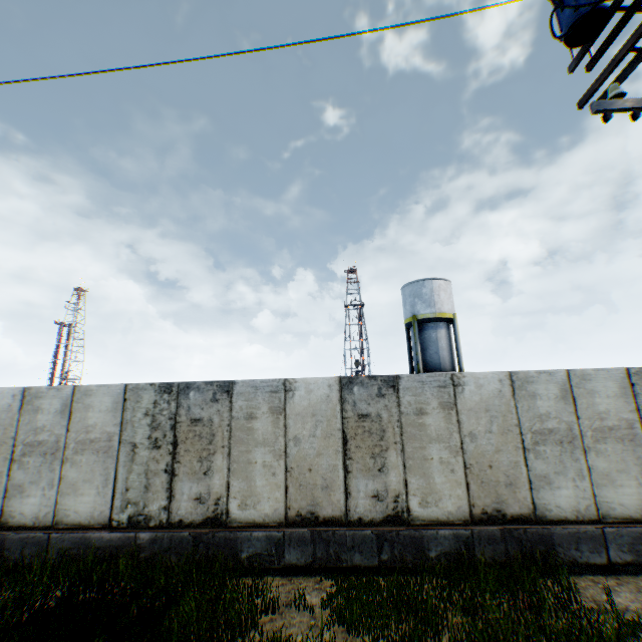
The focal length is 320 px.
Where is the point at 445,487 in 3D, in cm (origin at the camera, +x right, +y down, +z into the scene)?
(253, 336, 650)

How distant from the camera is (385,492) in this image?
21.5 feet

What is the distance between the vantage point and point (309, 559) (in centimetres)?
629

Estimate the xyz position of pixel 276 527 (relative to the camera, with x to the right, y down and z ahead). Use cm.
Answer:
(-90, 417, 650)

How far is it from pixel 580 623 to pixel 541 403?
362 centimetres

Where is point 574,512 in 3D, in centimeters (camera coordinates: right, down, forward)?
(495, 373, 627)

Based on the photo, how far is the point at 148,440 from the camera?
23.1ft

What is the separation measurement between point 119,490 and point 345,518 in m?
4.80

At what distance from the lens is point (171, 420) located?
7.12m

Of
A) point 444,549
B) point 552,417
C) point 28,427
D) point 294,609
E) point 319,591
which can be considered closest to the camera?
point 294,609

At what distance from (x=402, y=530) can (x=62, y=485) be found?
7229 mm

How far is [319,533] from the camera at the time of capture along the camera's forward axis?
6.39 meters

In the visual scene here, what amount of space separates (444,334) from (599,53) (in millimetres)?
21877

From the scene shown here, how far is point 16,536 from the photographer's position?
6.69 m

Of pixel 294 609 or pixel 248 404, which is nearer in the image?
pixel 294 609

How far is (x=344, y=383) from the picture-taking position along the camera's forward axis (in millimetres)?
7109

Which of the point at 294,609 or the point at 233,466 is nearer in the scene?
the point at 294,609

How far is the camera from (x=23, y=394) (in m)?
7.46

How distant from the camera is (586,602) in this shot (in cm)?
520

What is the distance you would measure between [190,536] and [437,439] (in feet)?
17.8

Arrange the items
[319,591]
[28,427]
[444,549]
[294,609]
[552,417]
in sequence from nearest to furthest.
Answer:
[294,609], [319,591], [444,549], [552,417], [28,427]

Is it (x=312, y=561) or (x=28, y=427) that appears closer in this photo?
(x=312, y=561)

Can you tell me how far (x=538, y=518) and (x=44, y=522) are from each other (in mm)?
10087
